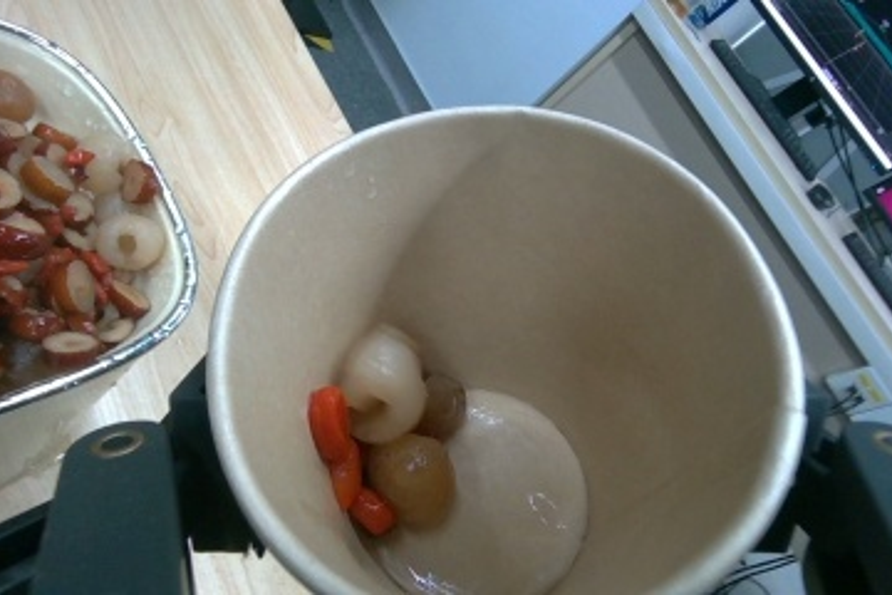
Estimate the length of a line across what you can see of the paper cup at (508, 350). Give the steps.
True span ≈ 7.7 cm
Endpoints: (209, 350), (799, 350)
Apparent span = 799 − 209 = 590 px
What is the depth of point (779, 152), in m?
1.28
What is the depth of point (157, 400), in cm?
29.0
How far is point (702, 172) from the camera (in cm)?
123.9
